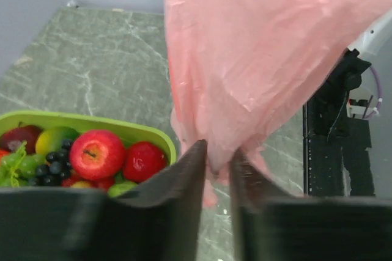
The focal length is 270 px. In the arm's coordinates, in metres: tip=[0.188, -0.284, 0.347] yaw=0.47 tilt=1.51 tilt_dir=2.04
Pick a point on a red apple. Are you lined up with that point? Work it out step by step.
Red apple: pixel (92, 154)
Going straight down, the gripper lands at: (226, 248)
Gap right in the picture ≈ -0.197 m
Gap up in the picture ≈ 0.105 m
Picture right, in the arm's axes = (cos(yaw), sin(yaw)) = (cos(0.47), sin(0.47)) = (0.892, 0.453)
Picture up, in the arm's axes = (-sin(yaw), cos(yaw)) = (-0.453, 0.892)
Move = gap right × picture right + gap up × picture up = -0.197 × (0.892, 0.453) + 0.105 × (-0.453, 0.892) = (-0.223, 0.004) m
New position = tip + move = (0.188, -0.284) + (-0.223, 0.004) = (-0.035, -0.280) m
Distance to move = √((-0.223)² + 0.004²) = 0.223 m
Lined up (within 0.02 m)? 0.223 ≥ 0.02, so no
